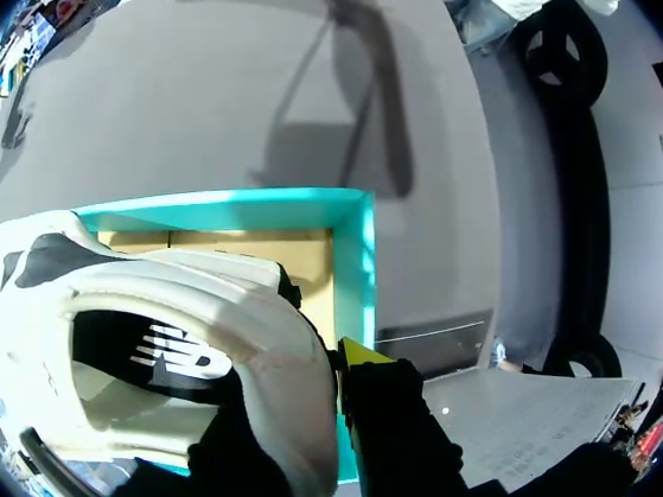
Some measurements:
Input: Which is farther out, pixel (539,230) or pixel (333,120)?
Output: Pixel (539,230).
Input: what is distance of pixel (459,119) to the camera
I need it in metres.
Output: 0.336 meters.
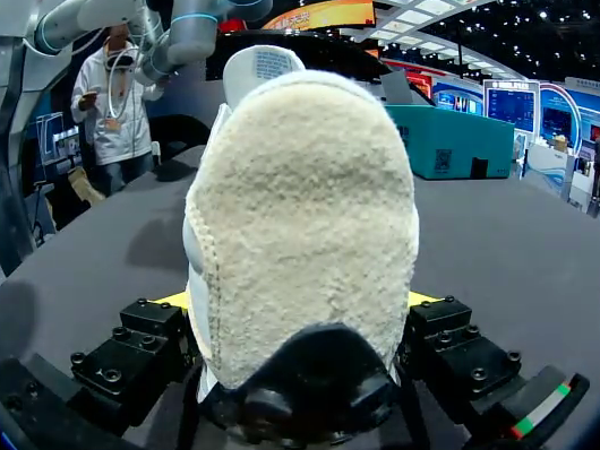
Input: Which is farther out, pixel (472,234) or pixel (463,74)?
Output: Pixel (463,74).
Input: what is distance of pixel (461,343) to the camera
I need it in metres.
Output: 0.057 meters.
